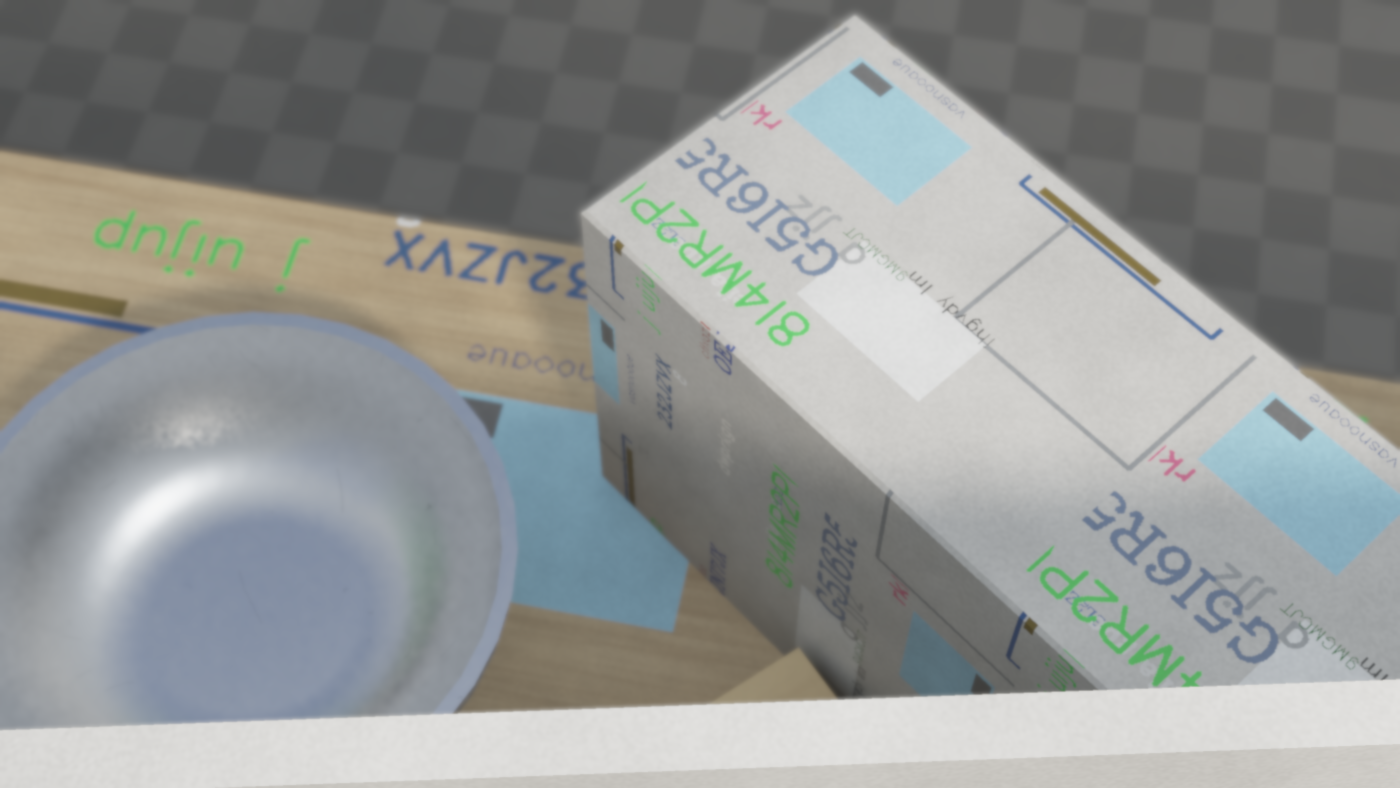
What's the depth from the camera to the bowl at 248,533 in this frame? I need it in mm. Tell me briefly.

Roughly 413 millimetres.

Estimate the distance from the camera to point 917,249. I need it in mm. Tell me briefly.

Estimated at 337 millimetres.

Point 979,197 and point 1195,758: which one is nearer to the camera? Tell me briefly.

Point 1195,758 is closer to the camera.

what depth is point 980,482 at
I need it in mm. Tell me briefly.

It's about 315 millimetres away.

